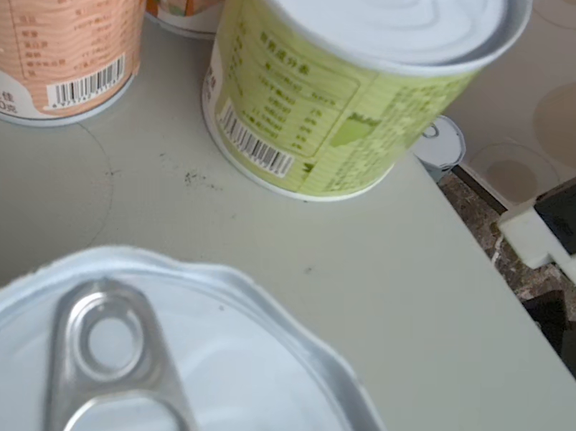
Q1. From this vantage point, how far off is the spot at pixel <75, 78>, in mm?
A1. 141 millimeters

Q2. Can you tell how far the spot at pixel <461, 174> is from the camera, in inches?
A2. 29.6 inches

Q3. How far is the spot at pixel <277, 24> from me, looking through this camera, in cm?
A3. 12.5 centimeters

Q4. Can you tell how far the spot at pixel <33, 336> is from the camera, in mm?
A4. 66 millimeters

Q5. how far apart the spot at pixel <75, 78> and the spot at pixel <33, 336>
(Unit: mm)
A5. 99 millimeters

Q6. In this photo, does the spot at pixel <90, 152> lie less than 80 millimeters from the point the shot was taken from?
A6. no

